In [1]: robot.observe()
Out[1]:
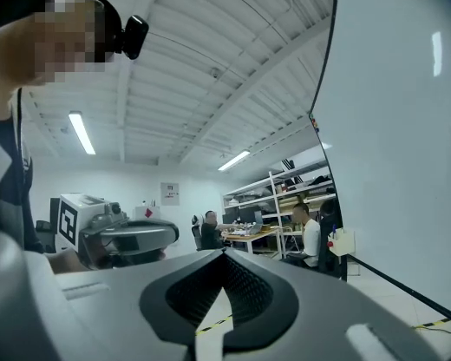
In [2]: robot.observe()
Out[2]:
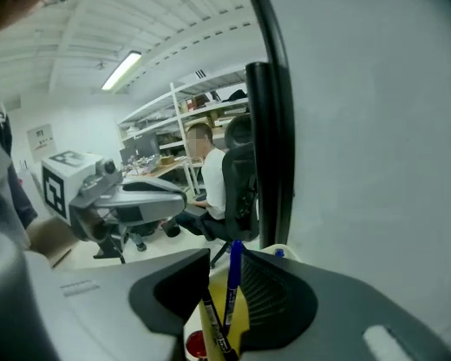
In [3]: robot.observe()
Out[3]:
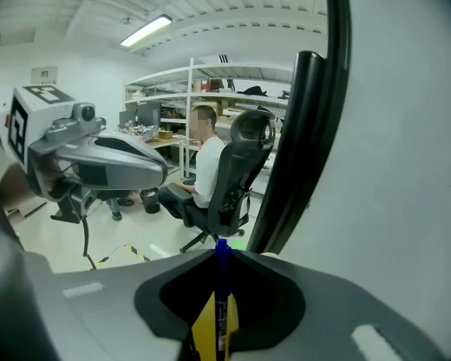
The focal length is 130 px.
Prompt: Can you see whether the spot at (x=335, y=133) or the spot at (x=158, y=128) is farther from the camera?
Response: the spot at (x=158, y=128)

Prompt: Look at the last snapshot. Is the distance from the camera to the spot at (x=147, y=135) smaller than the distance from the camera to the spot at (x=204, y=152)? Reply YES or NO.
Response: NO

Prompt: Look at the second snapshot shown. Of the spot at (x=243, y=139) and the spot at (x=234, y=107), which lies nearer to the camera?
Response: the spot at (x=243, y=139)

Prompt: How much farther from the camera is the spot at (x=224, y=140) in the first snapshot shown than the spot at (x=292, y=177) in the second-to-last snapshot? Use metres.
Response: 2.88 metres

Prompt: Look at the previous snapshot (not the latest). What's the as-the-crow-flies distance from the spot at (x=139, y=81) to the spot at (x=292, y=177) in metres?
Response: 3.78 metres

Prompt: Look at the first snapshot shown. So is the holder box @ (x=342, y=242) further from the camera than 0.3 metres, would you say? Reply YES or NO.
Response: YES

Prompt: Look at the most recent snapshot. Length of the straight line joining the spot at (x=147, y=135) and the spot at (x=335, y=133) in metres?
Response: 1.79 metres

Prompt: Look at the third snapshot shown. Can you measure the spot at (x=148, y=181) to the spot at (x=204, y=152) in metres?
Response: 0.74 metres

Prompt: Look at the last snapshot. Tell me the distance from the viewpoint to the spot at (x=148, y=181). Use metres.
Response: 0.11 metres

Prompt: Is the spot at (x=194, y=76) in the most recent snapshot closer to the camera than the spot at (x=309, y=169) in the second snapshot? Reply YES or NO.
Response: NO

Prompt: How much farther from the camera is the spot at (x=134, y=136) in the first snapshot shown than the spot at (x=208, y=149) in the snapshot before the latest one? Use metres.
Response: 1.36 metres

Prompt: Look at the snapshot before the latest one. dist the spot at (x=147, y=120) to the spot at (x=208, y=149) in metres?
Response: 3.00 metres

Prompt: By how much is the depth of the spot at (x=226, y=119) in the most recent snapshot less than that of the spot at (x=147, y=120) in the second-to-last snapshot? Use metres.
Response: 1.20 metres

